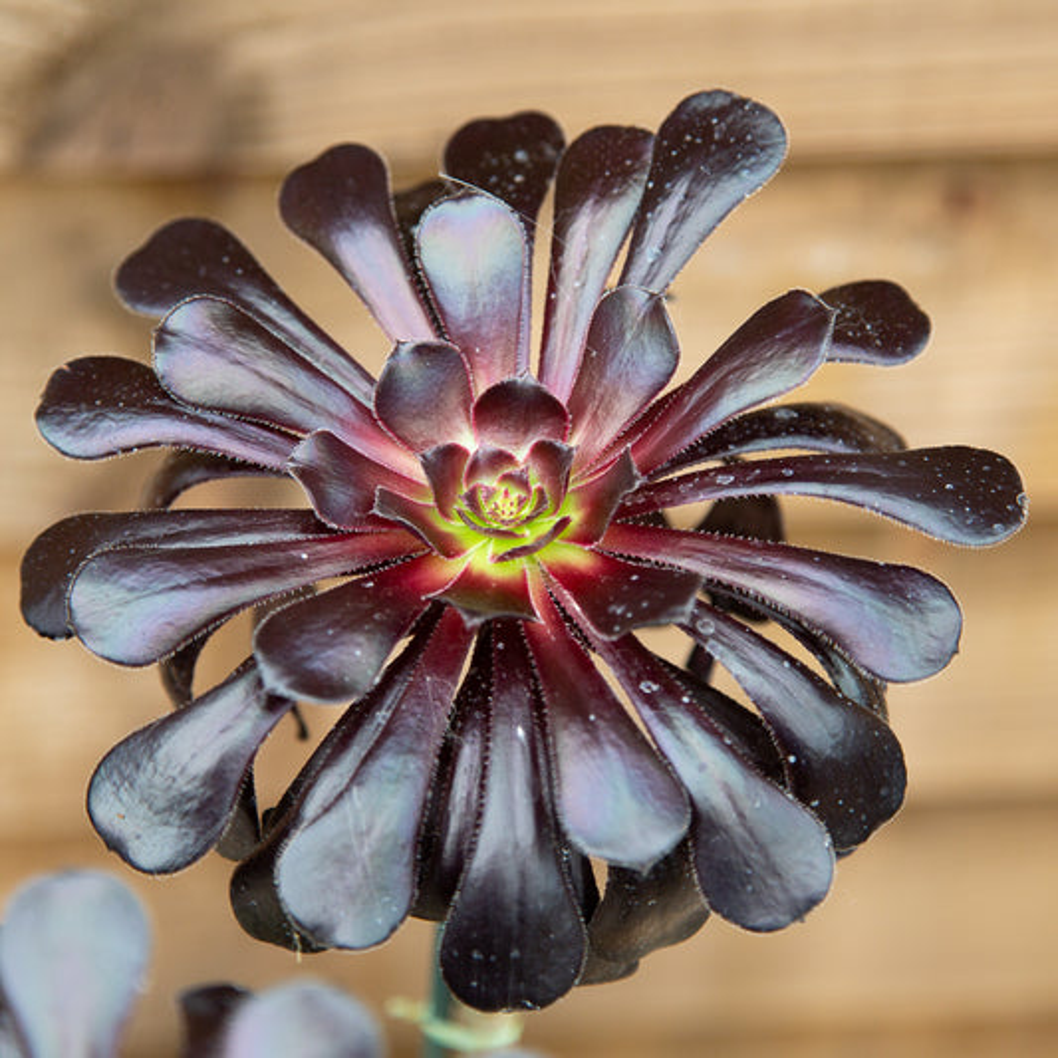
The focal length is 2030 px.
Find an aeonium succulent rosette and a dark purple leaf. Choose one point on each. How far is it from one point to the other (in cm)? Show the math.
Aeonium succulent rosette: at (509, 560), depth ≈ 32.1 cm
Dark purple leaf: at (876, 487), depth ≈ 31.5 cm
Difference across the image ≈ 5.8 cm
Depth difference = 32.1 - 31.5 = 0.6 cm
Straight-line distance = sqrt(difference across the image^2 + depth difference^2) = sqrt(5.8^2 + 0.6^2) = 5.8 cm
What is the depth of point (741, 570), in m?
0.314
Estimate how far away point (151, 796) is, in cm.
30.4
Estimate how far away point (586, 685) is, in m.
0.306
